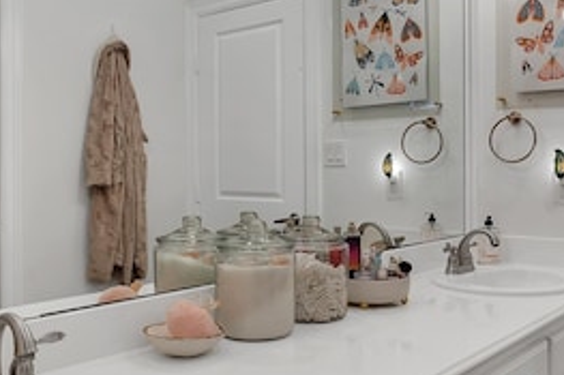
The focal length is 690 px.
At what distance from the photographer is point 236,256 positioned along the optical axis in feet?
4.91

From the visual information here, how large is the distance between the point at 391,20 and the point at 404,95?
0.25m

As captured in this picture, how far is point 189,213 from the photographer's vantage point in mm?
1562

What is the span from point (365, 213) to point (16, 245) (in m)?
1.18

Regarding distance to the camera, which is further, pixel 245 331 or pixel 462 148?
pixel 462 148

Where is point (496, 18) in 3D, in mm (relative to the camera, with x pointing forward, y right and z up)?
(2458, 765, 609)

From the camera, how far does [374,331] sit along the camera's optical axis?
155 centimetres

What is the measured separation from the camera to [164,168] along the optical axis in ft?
4.95

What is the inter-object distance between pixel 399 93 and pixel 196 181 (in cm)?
101

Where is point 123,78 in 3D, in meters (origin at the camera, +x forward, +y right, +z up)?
(1.42, -0.33, 0.23)

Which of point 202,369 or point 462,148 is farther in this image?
point 462,148

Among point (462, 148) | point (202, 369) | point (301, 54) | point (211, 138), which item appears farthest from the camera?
point (462, 148)

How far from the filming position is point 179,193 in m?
1.53

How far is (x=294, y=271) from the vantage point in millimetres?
1604

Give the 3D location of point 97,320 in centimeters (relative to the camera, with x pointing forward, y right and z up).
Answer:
(132, -35, -25)

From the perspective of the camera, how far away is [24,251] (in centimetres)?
127

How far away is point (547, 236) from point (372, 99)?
80cm

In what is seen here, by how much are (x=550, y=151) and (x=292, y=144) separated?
102cm

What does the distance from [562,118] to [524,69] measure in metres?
0.21

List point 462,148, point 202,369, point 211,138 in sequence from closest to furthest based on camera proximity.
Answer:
point 202,369 → point 211,138 → point 462,148

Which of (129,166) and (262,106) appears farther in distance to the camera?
(262,106)

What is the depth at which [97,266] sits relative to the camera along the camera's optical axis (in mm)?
1381

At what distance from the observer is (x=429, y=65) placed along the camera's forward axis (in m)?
2.41
